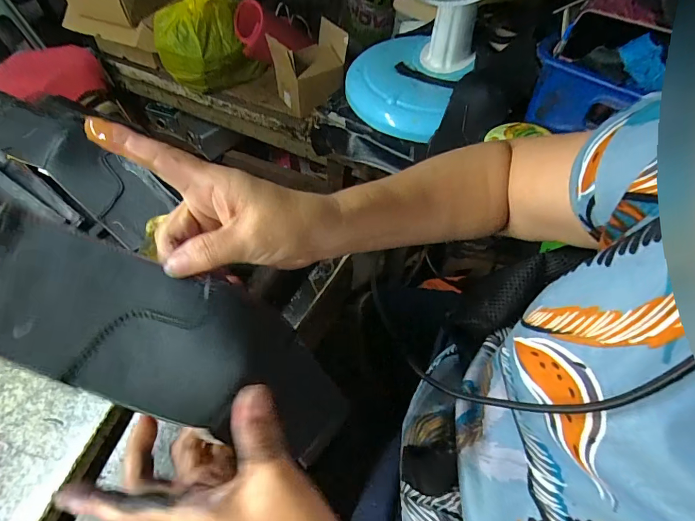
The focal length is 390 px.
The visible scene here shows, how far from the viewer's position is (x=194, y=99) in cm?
113.9

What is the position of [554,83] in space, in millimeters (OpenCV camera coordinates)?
(279, -242, 556)

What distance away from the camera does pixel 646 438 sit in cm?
19.5

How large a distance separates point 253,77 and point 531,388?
107.5 cm

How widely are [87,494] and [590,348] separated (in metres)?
0.29

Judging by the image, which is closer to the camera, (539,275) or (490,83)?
(539,275)

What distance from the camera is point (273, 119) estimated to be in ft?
3.36

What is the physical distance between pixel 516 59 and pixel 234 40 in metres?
0.70

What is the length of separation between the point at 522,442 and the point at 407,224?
17.0cm

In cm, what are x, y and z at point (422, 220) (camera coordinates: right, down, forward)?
(5.8, -3.2, 31.5)

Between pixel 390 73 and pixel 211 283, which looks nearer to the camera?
pixel 211 283

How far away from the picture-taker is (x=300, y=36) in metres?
1.09

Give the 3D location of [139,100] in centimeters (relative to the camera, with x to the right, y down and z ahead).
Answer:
(-73.0, -56.0, 131.7)

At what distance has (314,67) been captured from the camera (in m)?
0.92

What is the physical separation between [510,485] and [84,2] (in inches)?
53.61

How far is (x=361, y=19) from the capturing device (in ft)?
5.53

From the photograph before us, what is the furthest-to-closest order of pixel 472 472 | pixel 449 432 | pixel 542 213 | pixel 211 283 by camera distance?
pixel 449 432
pixel 542 213
pixel 472 472
pixel 211 283

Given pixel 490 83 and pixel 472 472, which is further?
pixel 490 83

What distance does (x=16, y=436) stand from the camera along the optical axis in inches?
11.67

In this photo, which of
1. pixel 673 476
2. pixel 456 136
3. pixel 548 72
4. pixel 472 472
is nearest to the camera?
pixel 673 476

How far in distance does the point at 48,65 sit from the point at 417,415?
1330 millimetres

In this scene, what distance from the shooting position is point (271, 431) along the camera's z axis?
202mm

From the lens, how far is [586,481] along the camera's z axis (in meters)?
0.22
